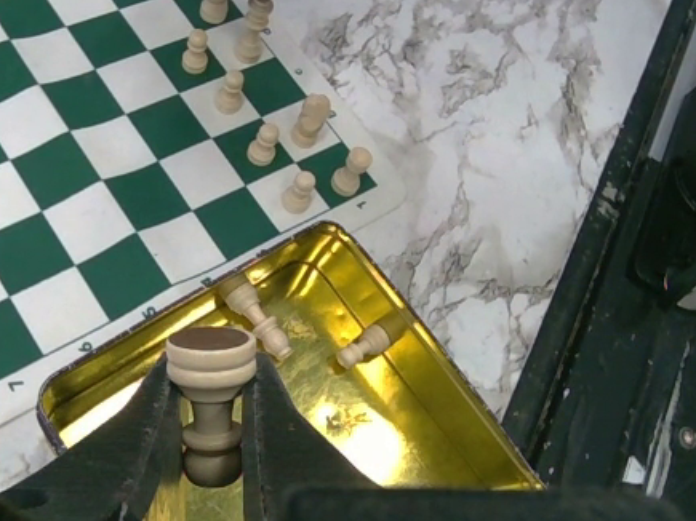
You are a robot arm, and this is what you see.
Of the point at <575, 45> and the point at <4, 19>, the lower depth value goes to the point at <4, 19>.
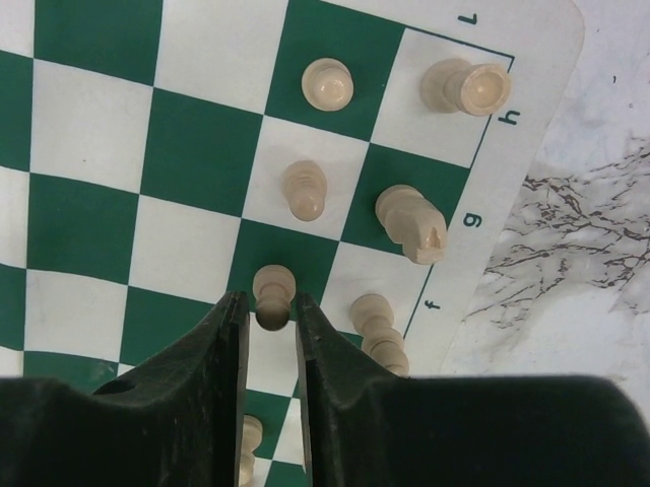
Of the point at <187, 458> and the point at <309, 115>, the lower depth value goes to the point at <187, 458>.
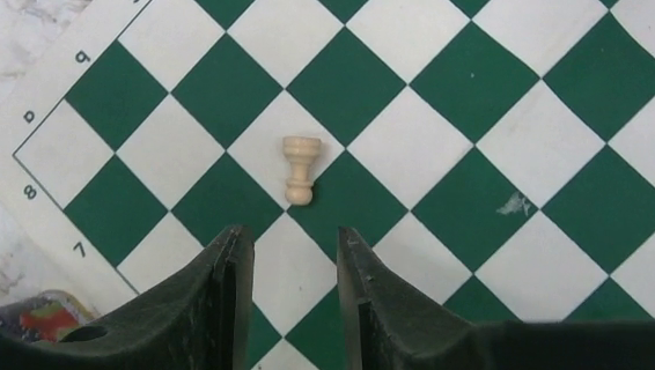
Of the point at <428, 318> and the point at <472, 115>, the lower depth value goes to the point at <428, 318>.
